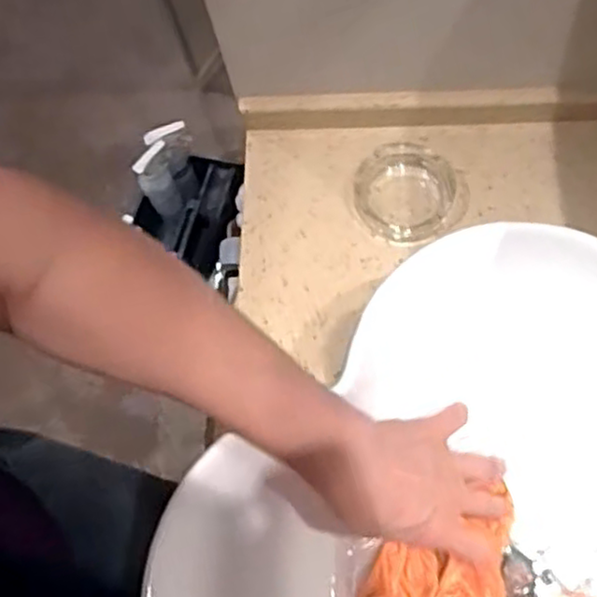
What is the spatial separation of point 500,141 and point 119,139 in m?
1.148

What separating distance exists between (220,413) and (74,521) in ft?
0.583

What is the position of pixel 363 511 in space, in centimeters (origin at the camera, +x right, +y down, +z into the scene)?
(4.3, 13.8, 45.1)

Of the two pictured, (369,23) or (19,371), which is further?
(19,371)

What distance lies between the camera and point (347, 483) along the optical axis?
432 millimetres

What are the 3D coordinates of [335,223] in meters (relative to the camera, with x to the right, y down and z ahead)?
(0.041, -0.081, 0.756)

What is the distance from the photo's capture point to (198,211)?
1408 millimetres

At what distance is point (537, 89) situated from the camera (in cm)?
72.5

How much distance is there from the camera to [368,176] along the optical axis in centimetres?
75.0

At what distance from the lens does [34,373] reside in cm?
132.8

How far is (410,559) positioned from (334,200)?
1.255ft

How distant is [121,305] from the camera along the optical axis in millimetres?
343

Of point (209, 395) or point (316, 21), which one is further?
point (316, 21)

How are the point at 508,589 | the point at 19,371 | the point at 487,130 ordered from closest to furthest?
the point at 508,589
the point at 487,130
the point at 19,371

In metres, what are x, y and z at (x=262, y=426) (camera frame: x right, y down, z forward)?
(-0.020, 0.073, 0.403)

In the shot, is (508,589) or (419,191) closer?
(508,589)

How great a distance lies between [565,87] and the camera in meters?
0.725

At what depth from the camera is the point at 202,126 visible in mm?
1682

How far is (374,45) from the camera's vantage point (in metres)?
0.716

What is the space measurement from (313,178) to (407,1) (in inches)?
8.22

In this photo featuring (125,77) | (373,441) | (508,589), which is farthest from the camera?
(125,77)

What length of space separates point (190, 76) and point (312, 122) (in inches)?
37.73

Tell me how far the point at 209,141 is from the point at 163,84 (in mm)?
168
